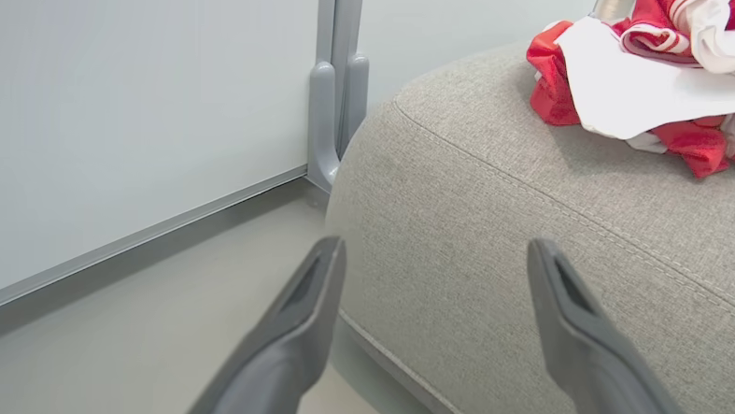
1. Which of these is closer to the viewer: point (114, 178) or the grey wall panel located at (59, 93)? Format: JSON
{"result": "grey wall panel located at (59, 93)"}
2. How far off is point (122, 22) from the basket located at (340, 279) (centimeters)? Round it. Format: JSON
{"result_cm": null}
